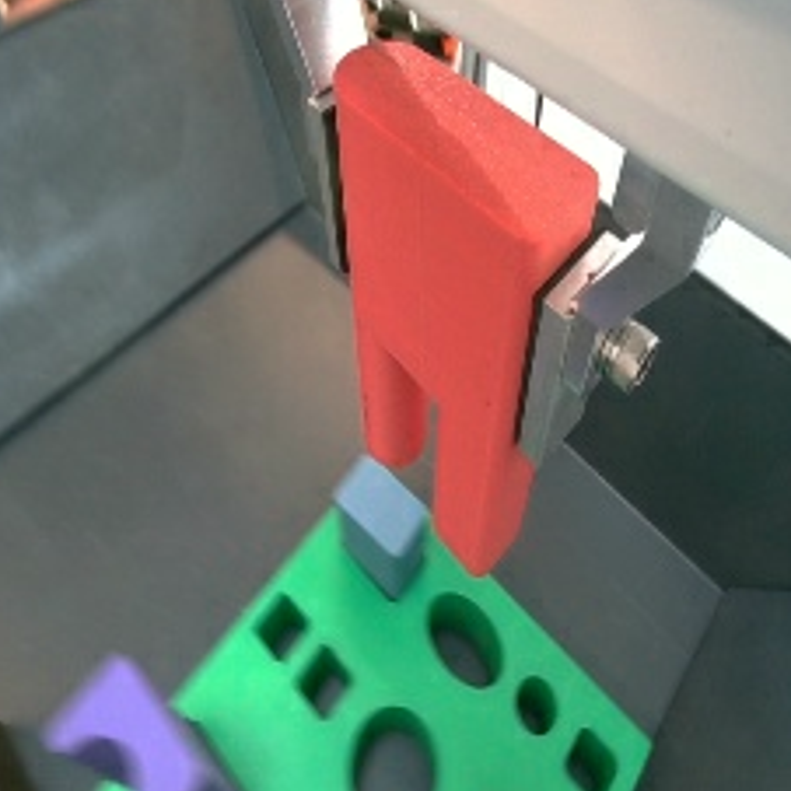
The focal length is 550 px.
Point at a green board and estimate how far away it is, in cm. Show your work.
Position in the image: (299, 694)
Endpoints: (180, 694), (603, 694)
Size in the image = 603 - 180 = 423 px
True size ~ 26.0 cm
Distance from the camera = focal length * true size / size in the image = 550 * 26.0 / 423 = 33.8 cm
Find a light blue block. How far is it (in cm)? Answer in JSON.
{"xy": [383, 523], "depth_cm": 32.7}
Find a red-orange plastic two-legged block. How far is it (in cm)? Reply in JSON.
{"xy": [460, 211], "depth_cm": 11.1}
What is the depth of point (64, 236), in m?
0.471
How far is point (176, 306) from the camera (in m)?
0.527
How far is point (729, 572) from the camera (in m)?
0.415
